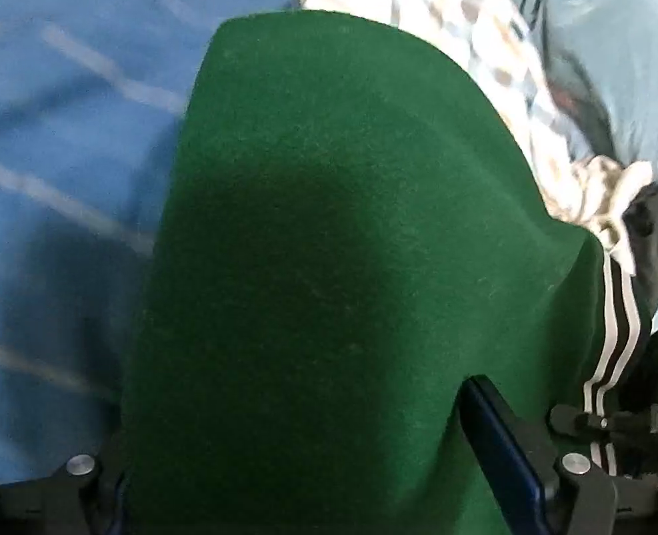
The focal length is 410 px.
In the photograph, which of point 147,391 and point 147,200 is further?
point 147,200

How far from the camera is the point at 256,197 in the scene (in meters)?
0.095

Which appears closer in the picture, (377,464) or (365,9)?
(377,464)

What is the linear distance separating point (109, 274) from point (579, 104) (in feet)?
2.252

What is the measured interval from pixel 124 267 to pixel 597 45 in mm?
694

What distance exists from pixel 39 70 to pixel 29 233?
0.083 m

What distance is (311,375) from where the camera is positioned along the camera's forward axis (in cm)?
9.2

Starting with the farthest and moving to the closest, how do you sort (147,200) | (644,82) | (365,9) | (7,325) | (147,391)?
(644,82), (365,9), (147,200), (7,325), (147,391)

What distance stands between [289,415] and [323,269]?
3.5 cm

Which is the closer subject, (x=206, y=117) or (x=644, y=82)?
(x=206, y=117)

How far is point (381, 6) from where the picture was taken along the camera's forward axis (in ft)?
1.138

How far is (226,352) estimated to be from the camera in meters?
0.088

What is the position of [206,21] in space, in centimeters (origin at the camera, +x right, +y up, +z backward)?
(-7.7, 15.5, -21.6)

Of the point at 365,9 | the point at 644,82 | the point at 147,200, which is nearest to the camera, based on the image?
the point at 147,200

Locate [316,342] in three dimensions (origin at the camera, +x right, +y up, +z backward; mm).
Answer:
(-3, -17, -94)

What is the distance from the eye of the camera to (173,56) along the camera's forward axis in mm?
196

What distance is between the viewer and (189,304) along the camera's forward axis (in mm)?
88

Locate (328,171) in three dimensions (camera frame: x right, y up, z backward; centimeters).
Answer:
(0.0, 2.4, -10.1)

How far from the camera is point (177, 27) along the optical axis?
0.658 ft

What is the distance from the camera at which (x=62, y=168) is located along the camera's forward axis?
5.94 inches

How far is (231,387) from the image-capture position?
87mm

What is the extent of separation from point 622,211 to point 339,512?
0.601m

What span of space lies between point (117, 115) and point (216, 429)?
16.1 centimetres
